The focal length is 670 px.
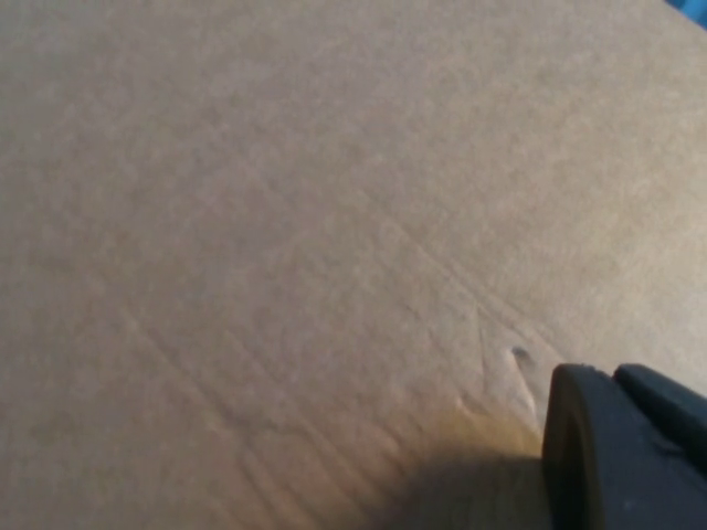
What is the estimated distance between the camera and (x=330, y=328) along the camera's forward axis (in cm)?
12.2

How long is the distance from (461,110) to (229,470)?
10.2 cm

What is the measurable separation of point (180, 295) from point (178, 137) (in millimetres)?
38

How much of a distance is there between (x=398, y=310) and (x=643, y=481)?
0.058m

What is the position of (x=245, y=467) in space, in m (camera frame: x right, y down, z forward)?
(-0.017, 0.031, 0.105)

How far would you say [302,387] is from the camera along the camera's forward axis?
0.115m

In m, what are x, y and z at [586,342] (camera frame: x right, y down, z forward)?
(0.045, 0.014, 0.133)

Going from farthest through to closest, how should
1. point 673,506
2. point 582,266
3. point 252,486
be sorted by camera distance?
point 582,266
point 252,486
point 673,506

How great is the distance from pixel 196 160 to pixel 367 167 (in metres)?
0.036

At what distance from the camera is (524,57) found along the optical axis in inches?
7.11

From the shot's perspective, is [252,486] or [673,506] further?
[252,486]

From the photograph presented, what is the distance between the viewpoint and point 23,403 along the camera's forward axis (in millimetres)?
103

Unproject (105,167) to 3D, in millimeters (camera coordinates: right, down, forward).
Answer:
(-48, -20, 130)

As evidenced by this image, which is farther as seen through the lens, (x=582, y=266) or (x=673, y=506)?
(x=582, y=266)

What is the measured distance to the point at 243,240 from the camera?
0.128 metres

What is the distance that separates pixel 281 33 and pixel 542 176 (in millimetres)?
71

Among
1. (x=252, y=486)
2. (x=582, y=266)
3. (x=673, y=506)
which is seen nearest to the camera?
(x=673, y=506)

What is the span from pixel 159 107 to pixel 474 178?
0.070m

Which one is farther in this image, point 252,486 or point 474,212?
point 474,212

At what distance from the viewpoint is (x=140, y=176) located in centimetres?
13.1

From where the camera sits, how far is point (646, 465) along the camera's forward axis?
0.082 m

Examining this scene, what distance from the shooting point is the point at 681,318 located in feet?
0.466

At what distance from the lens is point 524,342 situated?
0.426 feet
